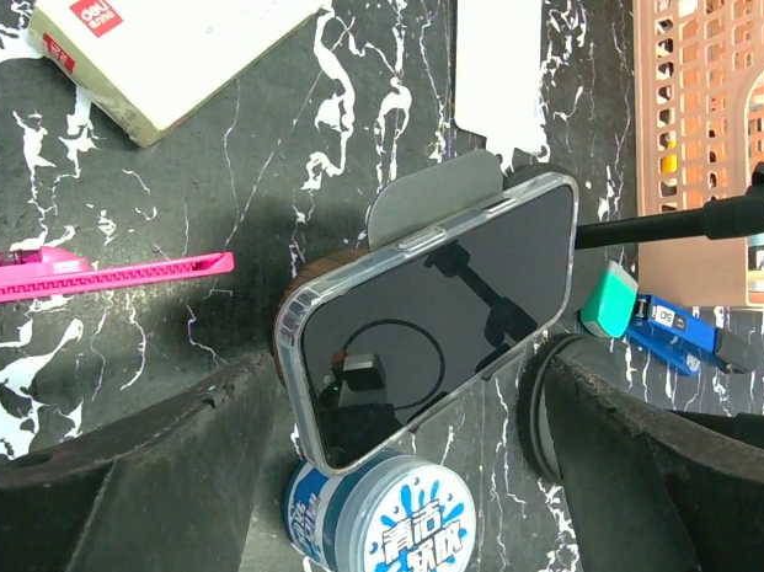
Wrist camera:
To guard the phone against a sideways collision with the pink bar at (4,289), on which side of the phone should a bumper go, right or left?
Left.
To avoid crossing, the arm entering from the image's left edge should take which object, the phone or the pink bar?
The pink bar.
